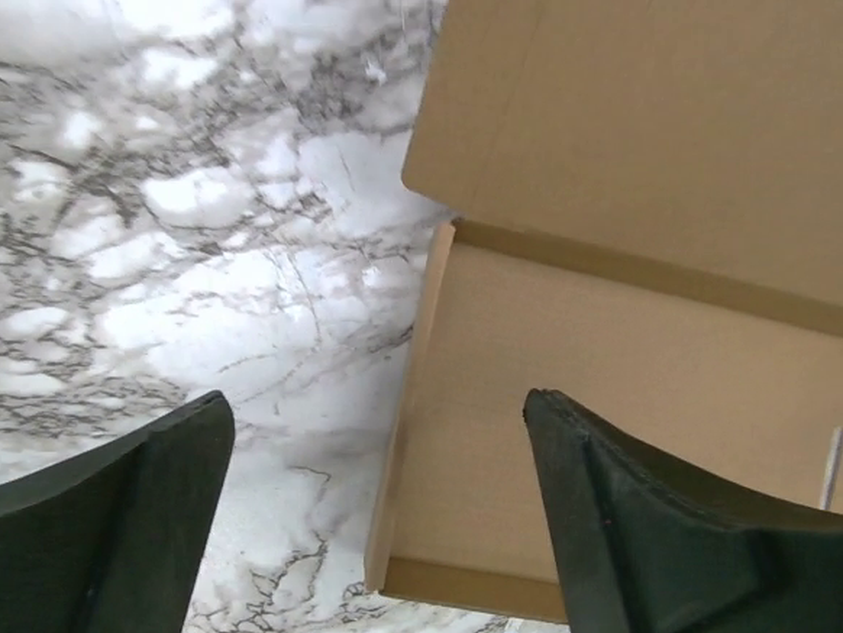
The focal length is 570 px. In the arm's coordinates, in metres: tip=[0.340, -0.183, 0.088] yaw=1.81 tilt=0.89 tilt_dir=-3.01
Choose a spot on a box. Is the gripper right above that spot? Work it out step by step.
Box: pixel (645, 144)
Going straight down, the gripper lands at: (363, 381)
Offset right in the image ≈ 0.085 m
Offset up in the image ≈ 0.077 m
Image right, in the arm's axes = (cos(yaw), sin(yaw)) = (cos(1.81), sin(1.81)) = (-0.237, 0.972)
Image up, in the arm's axes = (-sin(yaw), cos(yaw)) = (-0.972, -0.237)
Move = offset right × image right + offset up × image up = 0.085 × (-0.237, 0.972) + 0.077 × (-0.972, -0.237) = (-0.095, 0.064) m
Target = tip + move = (0.340, -0.183) + (-0.095, 0.064) = (0.245, -0.119) m
Distance to move = √((-0.095)² + 0.064²) = 0.115 m
Lined up (within 0.02 m)? 0.115 ≥ 0.02, so no
